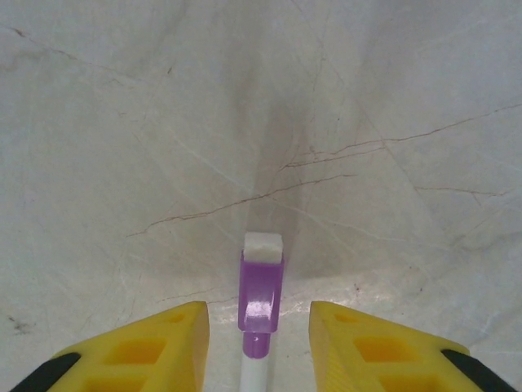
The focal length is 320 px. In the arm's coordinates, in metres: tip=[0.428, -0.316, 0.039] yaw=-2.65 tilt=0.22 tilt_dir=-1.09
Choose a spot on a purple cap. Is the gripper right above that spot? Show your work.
Purple cap: at (259, 278)
Spot straight below the gripper: (259, 317)
Offset right in the picture ≈ 0.000 m
Offset up in the picture ≈ 0.013 m
Picture right, in the arm's axes = (cos(yaw), sin(yaw)) = (cos(-2.65), sin(-2.65)) = (-0.882, -0.472)
Picture up, in the arm's axes = (-sin(yaw), cos(yaw)) = (0.472, -0.882)
Move = offset right * picture right + offset up * picture up = 0.000 * (-0.882, -0.472) + 0.013 * (0.472, -0.882) = (0.006, -0.011) m
Target = tip + move = (0.428, -0.316) + (0.006, -0.011) = (0.434, -0.327) m
Distance to move = sqrt(0.006^2 + (-0.011)^2) = 0.013 m
Lined up (within 0.02 m)? 0.013 < 0.02, so yes
